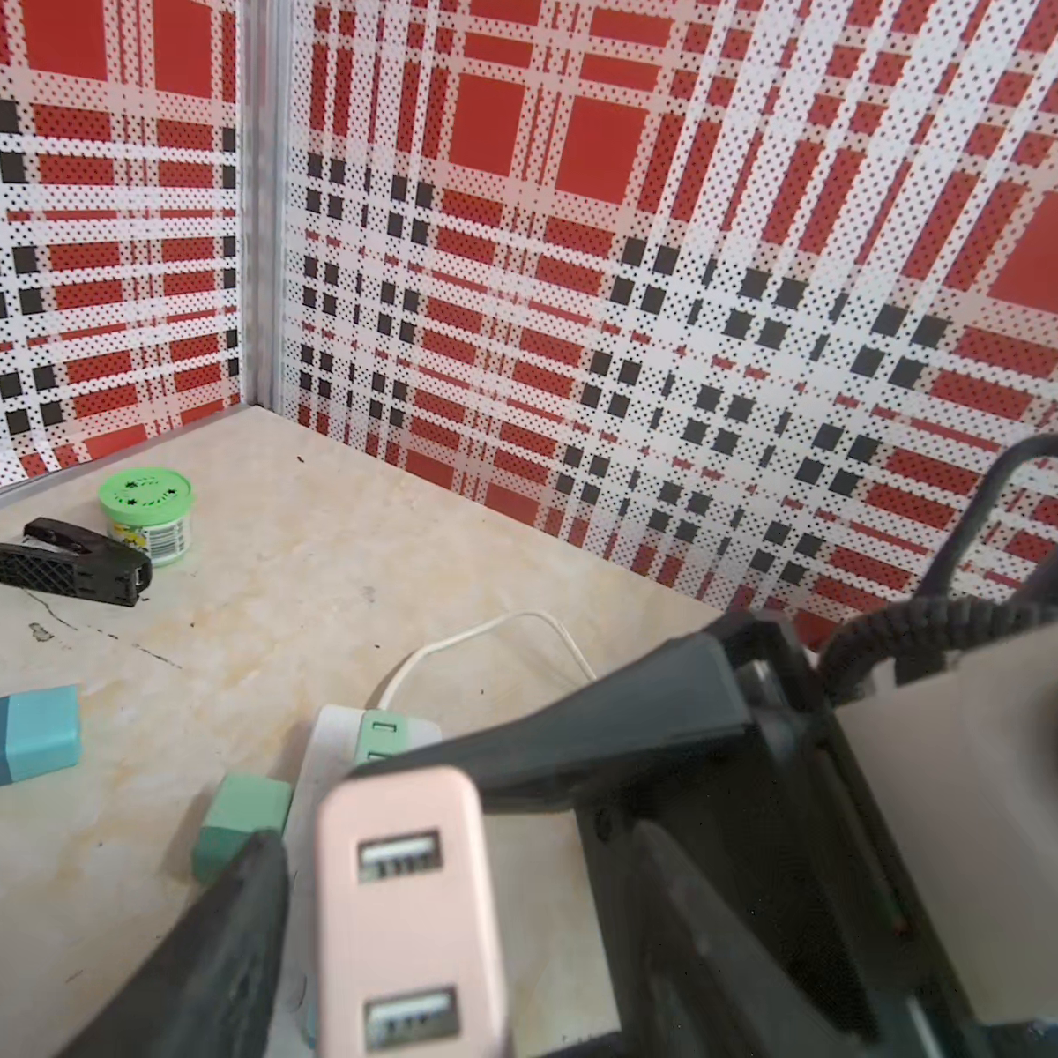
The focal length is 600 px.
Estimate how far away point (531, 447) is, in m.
0.684
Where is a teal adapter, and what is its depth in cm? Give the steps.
Location: (26, 737)
Edge pixels: (21, 692), (33, 776)
Span in the image = √((33 - 21)² + (776 - 692)²) = 85 px
Actual span ≈ 4.5 cm
Depth = focal length · actual span / span in the image = 600 · 4.5 / 85 = 31.8 cm
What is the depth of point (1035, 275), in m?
0.449
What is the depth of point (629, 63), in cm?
50.1
